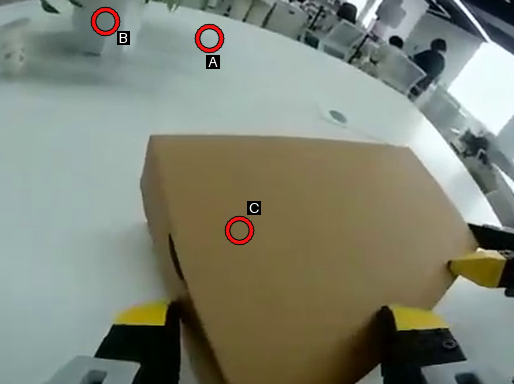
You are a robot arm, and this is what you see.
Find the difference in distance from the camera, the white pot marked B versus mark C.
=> Close to 7.3 inches.
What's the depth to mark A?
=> Mark A sits about 21.8 inches away.
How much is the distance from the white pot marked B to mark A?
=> The distance is about 12.0 inches.
